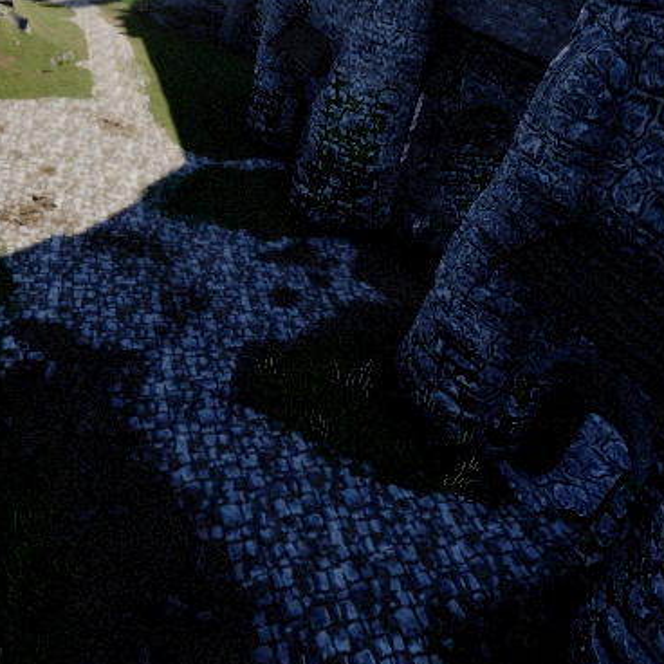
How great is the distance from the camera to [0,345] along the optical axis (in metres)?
13.9

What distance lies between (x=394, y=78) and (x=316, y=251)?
276 inches

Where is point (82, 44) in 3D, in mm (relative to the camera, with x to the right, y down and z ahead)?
(-16374, -18846, 35724)

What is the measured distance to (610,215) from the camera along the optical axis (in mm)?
11425

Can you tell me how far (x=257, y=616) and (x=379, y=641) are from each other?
225cm

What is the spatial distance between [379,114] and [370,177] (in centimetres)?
251

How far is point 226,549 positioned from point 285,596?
1449mm

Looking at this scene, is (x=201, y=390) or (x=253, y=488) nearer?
(x=253, y=488)

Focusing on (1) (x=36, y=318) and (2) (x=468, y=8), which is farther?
(2) (x=468, y=8)

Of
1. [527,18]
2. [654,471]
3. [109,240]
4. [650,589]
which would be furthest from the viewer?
[109,240]

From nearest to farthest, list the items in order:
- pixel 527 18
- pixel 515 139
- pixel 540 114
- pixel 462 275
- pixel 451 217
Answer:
pixel 540 114 < pixel 515 139 < pixel 462 275 < pixel 527 18 < pixel 451 217

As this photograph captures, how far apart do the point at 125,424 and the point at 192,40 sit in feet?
132

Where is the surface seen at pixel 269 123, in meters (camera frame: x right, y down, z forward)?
(-3.24, -10.77, 28.81)

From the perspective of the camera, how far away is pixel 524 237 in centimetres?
1285

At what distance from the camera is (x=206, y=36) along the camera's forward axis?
150ft

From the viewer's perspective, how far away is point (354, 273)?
69.6 feet

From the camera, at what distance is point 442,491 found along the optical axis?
1408 cm

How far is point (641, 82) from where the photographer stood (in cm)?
1058

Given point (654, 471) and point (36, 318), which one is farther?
point (36, 318)

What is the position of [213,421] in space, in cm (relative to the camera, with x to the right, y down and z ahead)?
(-287, 210, 1399)

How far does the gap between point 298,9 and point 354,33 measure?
7281 millimetres

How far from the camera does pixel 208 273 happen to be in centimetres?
1888

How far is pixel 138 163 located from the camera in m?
23.7
